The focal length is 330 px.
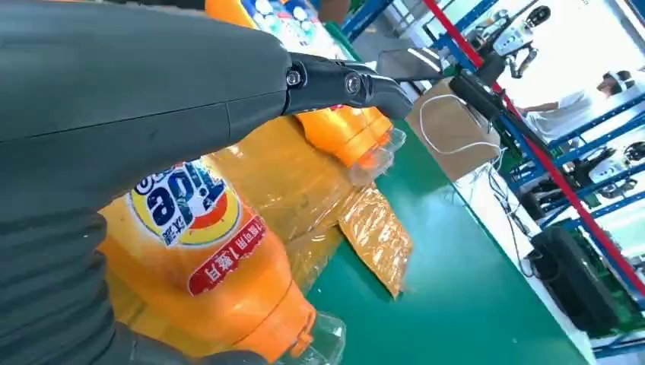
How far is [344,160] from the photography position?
43.9 cm

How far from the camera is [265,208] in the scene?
1.109 feet

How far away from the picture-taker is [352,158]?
432 mm
